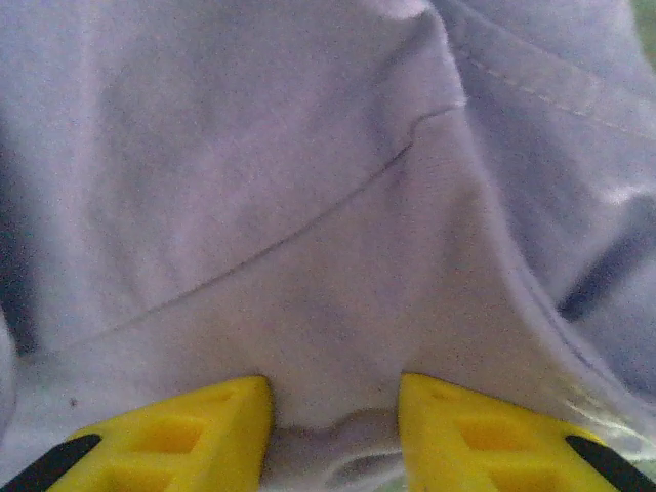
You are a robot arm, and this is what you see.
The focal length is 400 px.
- The spot at pixel (492, 85): less than 0.04m from camera? Reply YES or NO.
- NO
- What distance is there between the spot at pixel (75, 17) and the spot at pixel (500, 227)?
- 0.084m
- Estimate depth: the spot at pixel (451, 51).
- 0.074m
- What's the range from the camera to the spot at pixel (189, 116)?
- 0.074m
- Judging from the image, how far is the spot at pixel (189, 116) from the spot at pixel (197, 293)?
- 0.036m
- At what distance from the camera does the spot at pixel (75, 17) appear?
- 0.067m
- is the spot at pixel (197, 293) more distant from the lens than the spot at pixel (449, 457)
Reply YES or NO.
- YES
